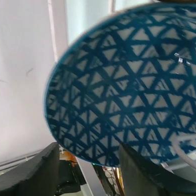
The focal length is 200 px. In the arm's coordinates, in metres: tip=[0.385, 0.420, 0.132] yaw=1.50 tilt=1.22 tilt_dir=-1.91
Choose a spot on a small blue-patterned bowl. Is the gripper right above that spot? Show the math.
Small blue-patterned bowl: pixel (143, 85)
Where the gripper would land: (135, 131)
Gap right in the image ≈ -0.014 m (measured parallel to the ground, though from here the point appears right of the landing spot)
Gap up in the image ≈ 0.032 m
Image right, in the arm's axes = (cos(yaw), sin(yaw)) = (cos(1.50), sin(1.50)) = (0.071, 0.997)
Image up, in the arm's axes = (-sin(yaw), cos(yaw)) = (-0.997, 0.071)
Move = gap right × image right + gap up × image up = -0.014 × (0.071, 0.997) + 0.032 × (-0.997, 0.071) = (-0.033, -0.012) m
Target = tip + move = (0.385, 0.420) + (-0.033, -0.012) = (0.352, 0.408) m
Distance to move = √((-0.033)² + (-0.012)²) = 0.035 m
Lined up (within 0.02 m)? 0.035 ≥ 0.02, so no
